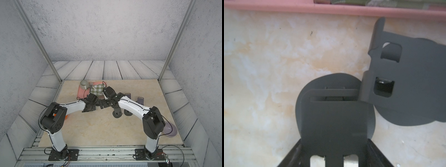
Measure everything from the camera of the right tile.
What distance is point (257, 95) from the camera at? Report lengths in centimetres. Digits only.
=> 9.8
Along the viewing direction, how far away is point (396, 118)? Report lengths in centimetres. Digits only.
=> 9.5
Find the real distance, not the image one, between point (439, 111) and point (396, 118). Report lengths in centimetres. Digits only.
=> 3.1
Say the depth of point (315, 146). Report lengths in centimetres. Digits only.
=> 7.4
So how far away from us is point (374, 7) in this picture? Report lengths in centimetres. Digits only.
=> 8.6
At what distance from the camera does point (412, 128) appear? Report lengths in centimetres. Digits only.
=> 9.5
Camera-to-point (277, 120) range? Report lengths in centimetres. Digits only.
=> 9.7
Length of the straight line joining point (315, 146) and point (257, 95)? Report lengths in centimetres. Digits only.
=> 8.1
